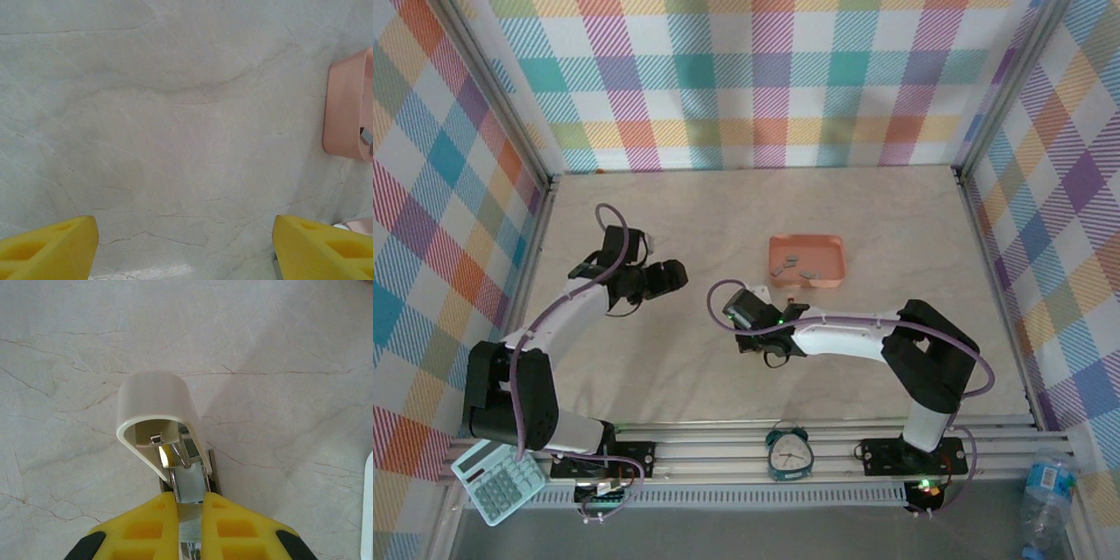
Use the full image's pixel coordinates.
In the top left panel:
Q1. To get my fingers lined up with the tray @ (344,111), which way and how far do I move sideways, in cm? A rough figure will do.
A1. Probably 18 cm to the right.

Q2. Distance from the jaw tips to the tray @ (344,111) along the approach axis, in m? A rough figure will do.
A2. Approx. 0.18 m.

